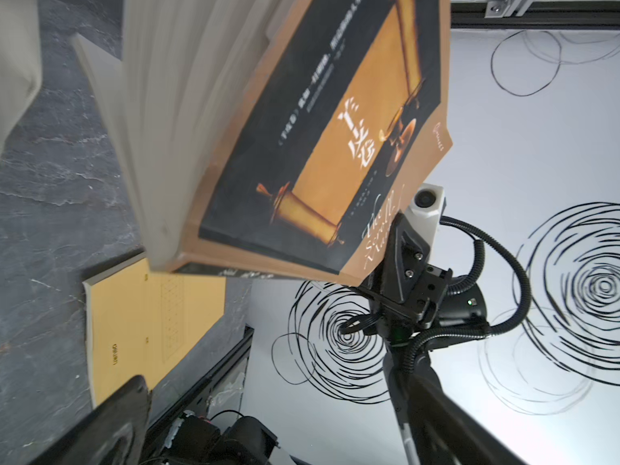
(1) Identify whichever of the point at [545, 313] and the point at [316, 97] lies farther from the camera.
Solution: the point at [545, 313]
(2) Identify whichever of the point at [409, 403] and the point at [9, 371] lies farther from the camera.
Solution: the point at [9, 371]
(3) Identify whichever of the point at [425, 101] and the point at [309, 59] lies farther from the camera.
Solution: the point at [425, 101]
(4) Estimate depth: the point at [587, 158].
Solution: 23.0 in
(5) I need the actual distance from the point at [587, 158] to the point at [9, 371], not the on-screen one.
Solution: 34.5 in
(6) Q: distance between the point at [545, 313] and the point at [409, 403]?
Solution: 26.2 in
